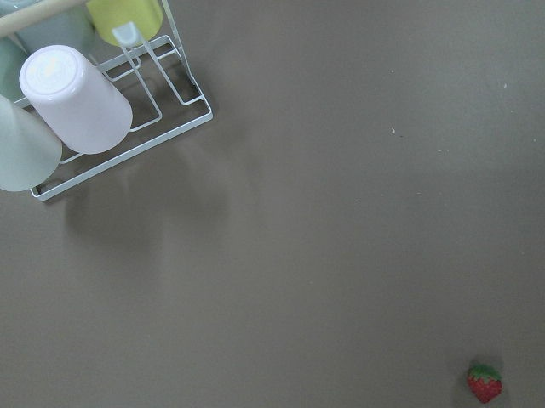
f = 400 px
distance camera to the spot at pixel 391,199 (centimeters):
46.4
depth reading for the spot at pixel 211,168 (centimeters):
47.2
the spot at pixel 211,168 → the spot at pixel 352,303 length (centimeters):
22.3
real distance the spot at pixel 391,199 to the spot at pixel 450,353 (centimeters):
17.6
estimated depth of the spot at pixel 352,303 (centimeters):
42.9
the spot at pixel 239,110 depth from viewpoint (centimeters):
49.6
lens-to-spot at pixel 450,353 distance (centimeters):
41.5
